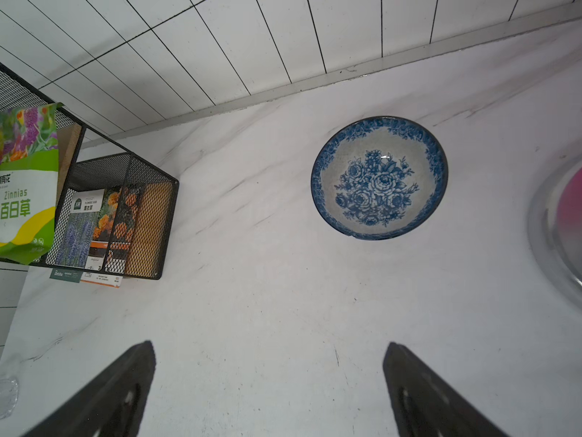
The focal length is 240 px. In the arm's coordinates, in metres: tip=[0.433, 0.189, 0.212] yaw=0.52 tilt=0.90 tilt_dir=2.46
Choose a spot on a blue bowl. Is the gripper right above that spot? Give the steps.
Blue bowl: at (378, 178)
Spot straight below the gripper: (347, 333)
Offset right in the picture ≈ 0.052 m
Offset up in the picture ≈ 0.152 m
Picture right, in the arm's axes = (cos(yaw), sin(yaw)) = (cos(0.52), sin(0.52)) = (0.868, 0.497)
Picture up, in the arm's axes = (-sin(yaw), cos(yaw)) = (-0.497, 0.868)
Move = offset right · picture right + offset up · picture up = 0.052 · (0.868, 0.497) + 0.152 · (-0.497, 0.868) = (-0.030, 0.158) m
Goal = tip + move = (0.433, 0.189) + (-0.030, 0.158) = (0.403, 0.347) m
Distance to move = √((-0.030)² + 0.158²) = 0.161 m
Lined up (within 0.02 m)? 0.161 ≥ 0.02, so no
